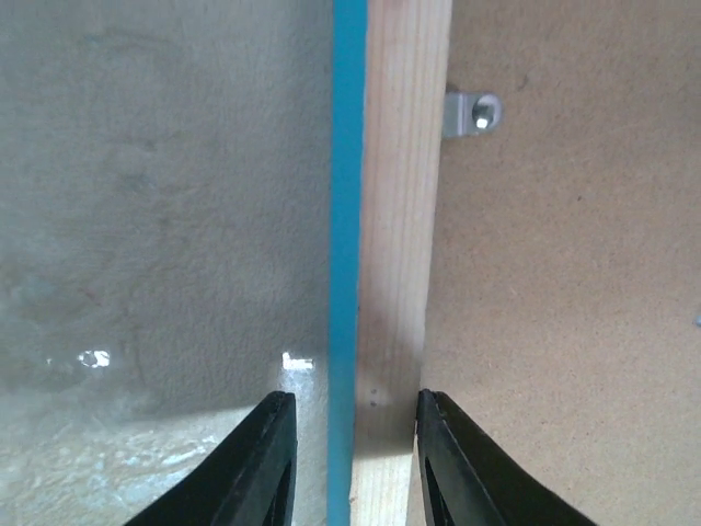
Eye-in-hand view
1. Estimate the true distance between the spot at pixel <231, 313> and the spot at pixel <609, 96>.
approx. 95 millimeters
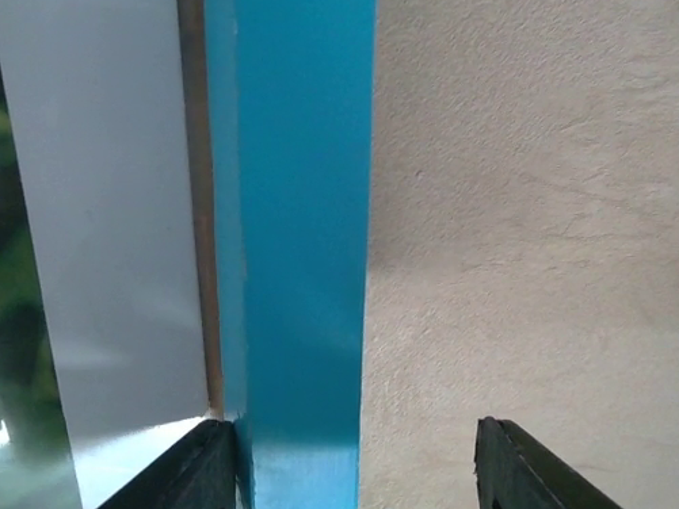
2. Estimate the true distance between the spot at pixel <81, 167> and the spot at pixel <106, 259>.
approx. 16 millimeters
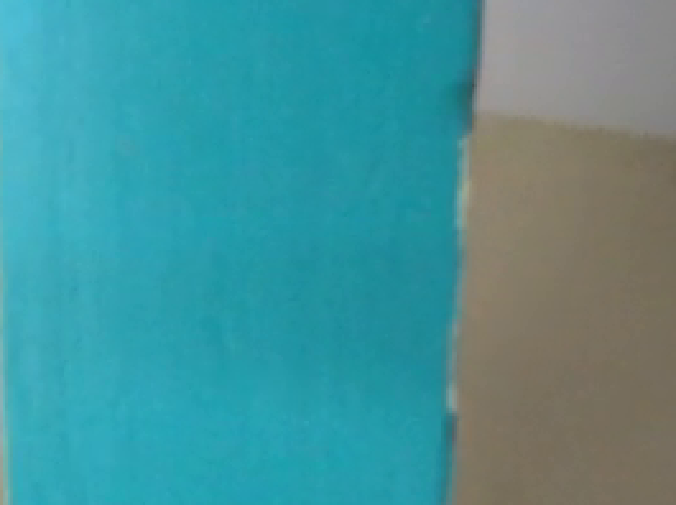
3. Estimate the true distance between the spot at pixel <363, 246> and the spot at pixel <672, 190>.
approx. 617 millimeters
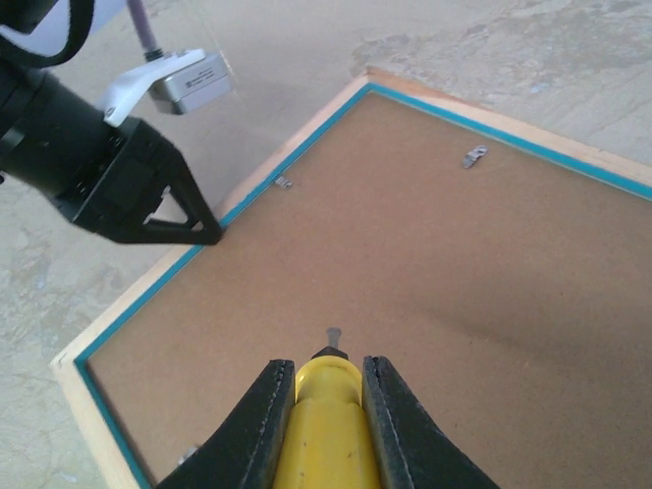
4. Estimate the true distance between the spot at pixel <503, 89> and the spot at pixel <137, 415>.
approx. 352 millimeters
